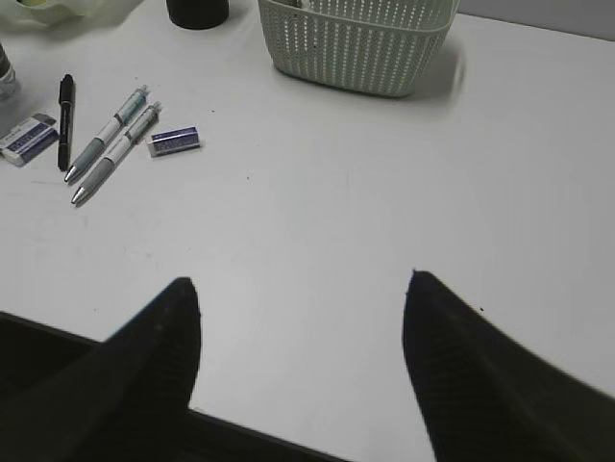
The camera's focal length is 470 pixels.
[request] Depth to the point at <547, 52>, please. [centimeters]
[reply] 57.9 cm
[request] Where along the depth axis is the point at <302, 173>, counting from the camera (centimeters)?
[reply] 44.6 cm
[request] Work out which of the point at <233, 376> and the point at <438, 443> is closer to the camera.
[reply] the point at <438, 443>
[request] In this picture, how far from the camera is the point at <381, 37> (centimeters)?
[reply] 45.3 cm
[request] what depth is the point at <557, 291> at
[centimeters]
[reply] 37.5 cm
[request] What's the distance to the point at <281, 353> from the camera position (centimeters)?
[reply] 33.8 cm
